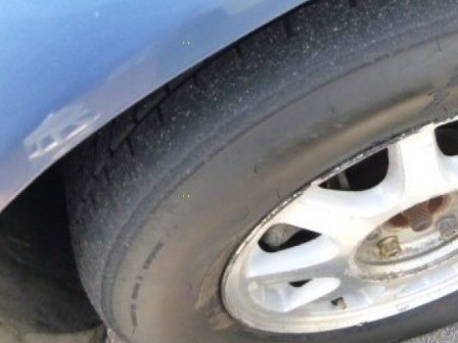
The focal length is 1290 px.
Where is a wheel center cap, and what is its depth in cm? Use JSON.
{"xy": [427, 233], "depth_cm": 140.4}
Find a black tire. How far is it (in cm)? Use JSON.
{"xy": [368, 93], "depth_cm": 108.9}
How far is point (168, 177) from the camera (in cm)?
110.8
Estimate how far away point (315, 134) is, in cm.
110.2
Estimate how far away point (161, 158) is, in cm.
110.4
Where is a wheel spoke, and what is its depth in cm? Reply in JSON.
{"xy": [339, 212], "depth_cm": 125.1}
